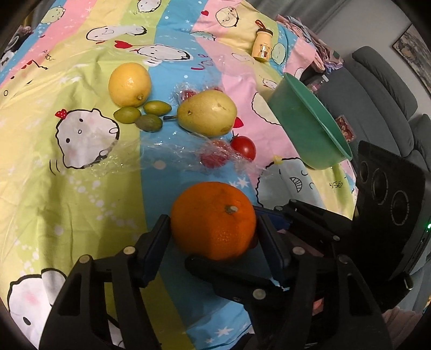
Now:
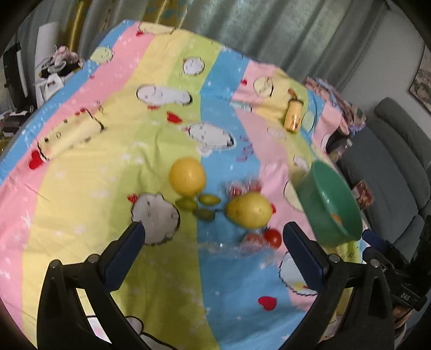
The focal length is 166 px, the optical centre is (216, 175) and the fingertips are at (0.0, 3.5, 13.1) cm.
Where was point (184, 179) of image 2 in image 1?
[123, 85]
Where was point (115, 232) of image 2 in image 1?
[38, 156]
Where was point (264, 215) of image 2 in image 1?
[225, 112]
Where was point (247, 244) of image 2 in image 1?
[207, 152]
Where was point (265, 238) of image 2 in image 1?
[232, 147]
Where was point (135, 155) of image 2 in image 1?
[72, 75]
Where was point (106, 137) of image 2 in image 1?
[47, 73]
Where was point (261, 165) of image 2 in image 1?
[222, 74]
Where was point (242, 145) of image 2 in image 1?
[200, 59]
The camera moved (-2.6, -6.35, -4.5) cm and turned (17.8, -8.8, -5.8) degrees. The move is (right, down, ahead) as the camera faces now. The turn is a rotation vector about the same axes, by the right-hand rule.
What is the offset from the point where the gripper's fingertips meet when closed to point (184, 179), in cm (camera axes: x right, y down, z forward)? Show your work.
In image 1: (123, 85)
Lens distortion: too large to triangulate
Depth ~ 21.9 cm
Right of the camera = (x - centre x) * depth / focal length = (184 - 216) * 21.9 / 166 = -4.2 cm
Down from the camera = (y - centre y) * depth / focal length = (179 - 175) * 21.9 / 166 = 0.5 cm
From the fingertips = (right, down, depth) - fingertips = (-4.2, 0.5, 21.9) - (0.0, 3.5, 13.1) = (-4.2, -3.0, 8.8) cm
Would closing now pinch that exact spot? no
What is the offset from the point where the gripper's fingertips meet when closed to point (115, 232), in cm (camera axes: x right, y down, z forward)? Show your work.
In image 1: (38, 156)
Lens distortion: too large to triangulate
Depth ~ 14.2 cm
Right of the camera ~ -10.5 cm
Down from the camera ~ 5.9 cm
From the fingertips = (right, down, depth) - fingertips = (-10.5, 5.9, 14.2) - (0.0, 3.5, 13.1) = (-10.5, 2.4, 1.1) cm
Would closing now pinch that exact spot? no
